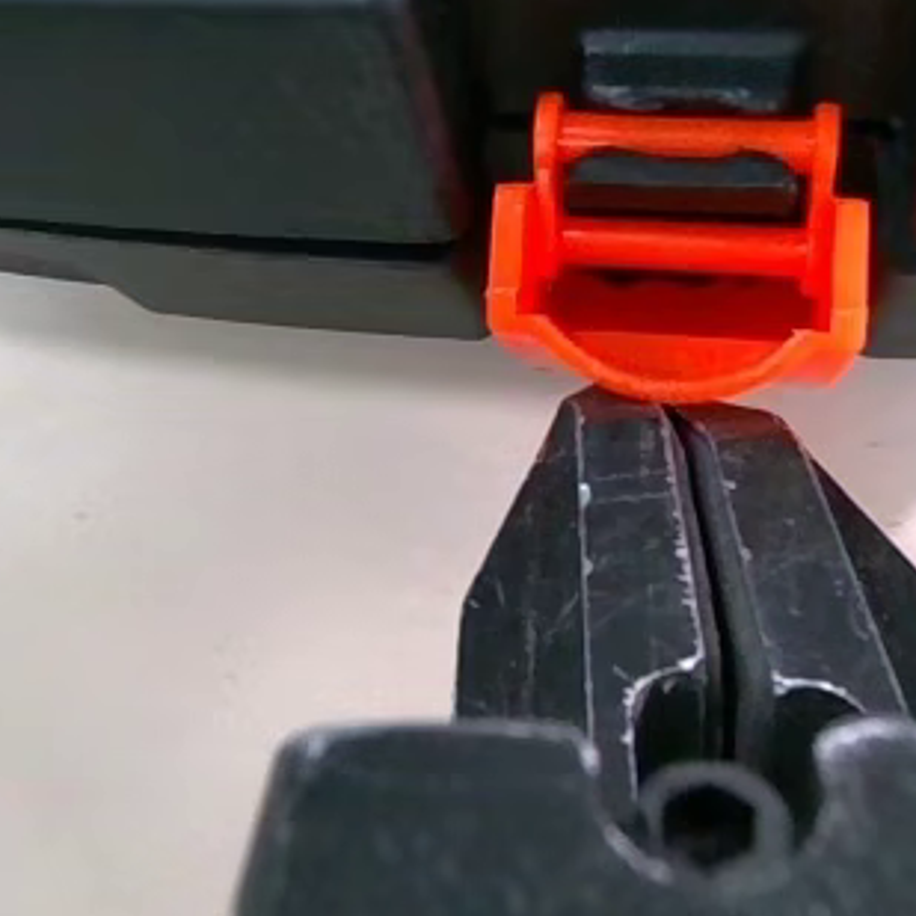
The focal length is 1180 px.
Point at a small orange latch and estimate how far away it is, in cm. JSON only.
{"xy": [671, 268], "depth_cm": 8.5}
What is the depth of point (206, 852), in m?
0.11
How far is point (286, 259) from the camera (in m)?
0.10
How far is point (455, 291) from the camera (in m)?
0.10
